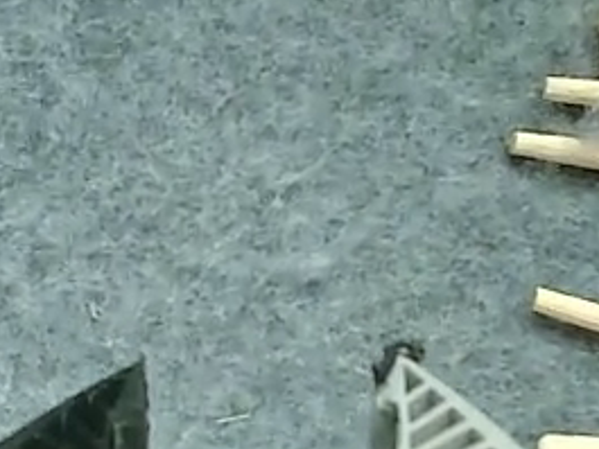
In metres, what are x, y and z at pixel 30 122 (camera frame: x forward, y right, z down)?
(0.200, -0.054, -0.020)

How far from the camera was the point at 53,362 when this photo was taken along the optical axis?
0.198m

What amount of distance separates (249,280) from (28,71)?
0.061 meters

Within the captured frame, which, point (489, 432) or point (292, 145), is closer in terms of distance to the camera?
point (489, 432)

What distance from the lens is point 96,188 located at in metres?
0.199

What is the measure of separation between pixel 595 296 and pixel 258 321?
62 millimetres

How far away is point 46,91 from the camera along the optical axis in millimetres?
200

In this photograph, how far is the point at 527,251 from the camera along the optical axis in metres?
0.197

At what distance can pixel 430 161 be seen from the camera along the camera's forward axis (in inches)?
7.79

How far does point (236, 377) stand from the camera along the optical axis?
0.198m

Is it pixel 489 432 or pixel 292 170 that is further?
pixel 292 170

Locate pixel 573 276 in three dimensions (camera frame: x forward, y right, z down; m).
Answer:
(0.197, 0.050, 0.010)

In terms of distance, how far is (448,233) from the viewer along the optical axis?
19.7 centimetres

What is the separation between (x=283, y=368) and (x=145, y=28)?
7.2 centimetres

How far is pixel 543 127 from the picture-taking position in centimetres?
19.8

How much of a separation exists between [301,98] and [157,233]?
39mm

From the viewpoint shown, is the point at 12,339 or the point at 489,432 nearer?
the point at 489,432

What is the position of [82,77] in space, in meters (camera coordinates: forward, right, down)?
(0.200, -0.043, -0.029)

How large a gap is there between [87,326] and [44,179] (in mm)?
31

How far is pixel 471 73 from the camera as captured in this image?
19.8cm
